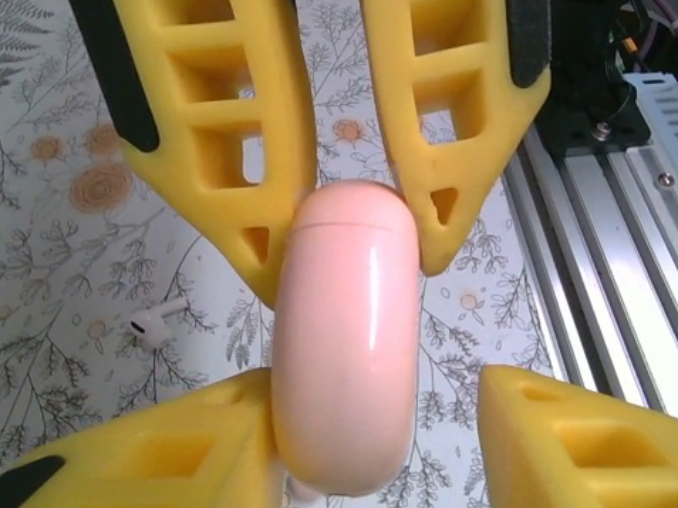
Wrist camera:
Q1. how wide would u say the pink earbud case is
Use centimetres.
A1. Close to 2.0 cm.

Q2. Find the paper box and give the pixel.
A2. The camera can't see the paper box from here.

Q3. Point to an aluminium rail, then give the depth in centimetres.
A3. (626, 273), 31.9 cm

